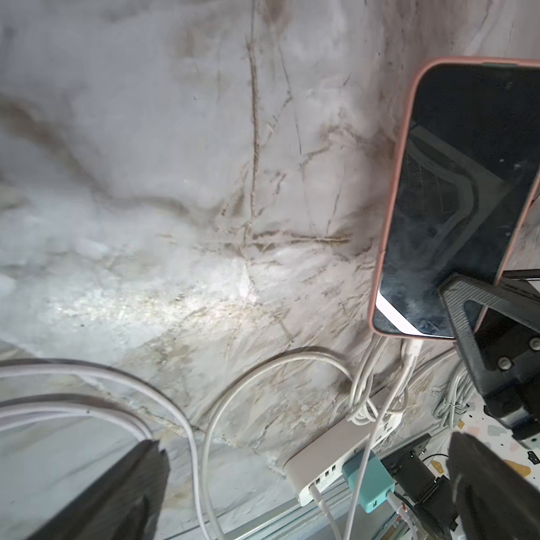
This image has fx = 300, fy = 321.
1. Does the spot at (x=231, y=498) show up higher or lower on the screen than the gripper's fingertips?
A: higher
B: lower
B
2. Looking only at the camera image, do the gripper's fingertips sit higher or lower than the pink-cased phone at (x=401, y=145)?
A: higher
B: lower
B
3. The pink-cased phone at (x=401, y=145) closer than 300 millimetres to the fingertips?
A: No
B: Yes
B
